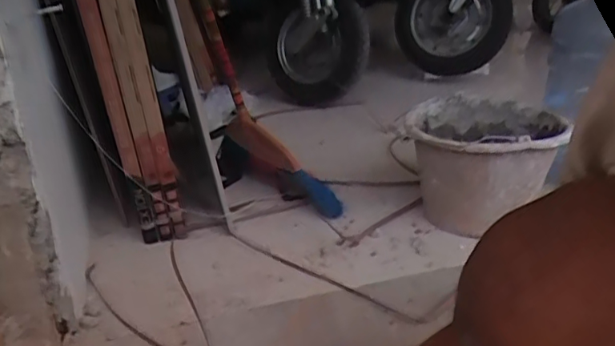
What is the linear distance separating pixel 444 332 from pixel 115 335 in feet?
1.567

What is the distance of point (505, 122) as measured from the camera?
111.0 cm

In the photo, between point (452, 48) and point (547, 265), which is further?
point (452, 48)

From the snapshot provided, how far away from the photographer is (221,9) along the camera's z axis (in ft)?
5.596

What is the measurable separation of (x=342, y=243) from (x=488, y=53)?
49.14 inches

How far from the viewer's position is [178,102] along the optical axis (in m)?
1.701

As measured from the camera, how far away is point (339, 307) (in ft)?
2.705

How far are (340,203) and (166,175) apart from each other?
1.128ft

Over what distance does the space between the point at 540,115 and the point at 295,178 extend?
502 millimetres

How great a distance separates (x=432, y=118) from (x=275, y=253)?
411 mm

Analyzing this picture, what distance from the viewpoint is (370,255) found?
0.955 metres

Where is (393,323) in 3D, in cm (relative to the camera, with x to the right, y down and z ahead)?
(12.5, 21.9, 78.9)

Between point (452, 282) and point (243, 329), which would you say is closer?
point (243, 329)

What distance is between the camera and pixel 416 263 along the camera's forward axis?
0.923 m

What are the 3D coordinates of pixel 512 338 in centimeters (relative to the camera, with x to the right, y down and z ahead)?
(10.0, 8.1, 26.5)

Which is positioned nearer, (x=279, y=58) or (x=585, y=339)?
(x=585, y=339)

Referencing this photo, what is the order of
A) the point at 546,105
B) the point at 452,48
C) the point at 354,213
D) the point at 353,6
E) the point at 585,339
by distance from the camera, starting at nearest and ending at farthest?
the point at 585,339 → the point at 354,213 → the point at 546,105 → the point at 353,6 → the point at 452,48

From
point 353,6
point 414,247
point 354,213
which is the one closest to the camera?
point 414,247

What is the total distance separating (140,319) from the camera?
0.815 m

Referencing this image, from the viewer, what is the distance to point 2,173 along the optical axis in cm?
63.9

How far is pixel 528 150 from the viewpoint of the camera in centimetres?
89.2

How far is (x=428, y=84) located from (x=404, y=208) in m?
1.602

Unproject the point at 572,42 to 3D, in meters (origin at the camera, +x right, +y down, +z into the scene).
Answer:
(0.569, -0.279, 1.165)
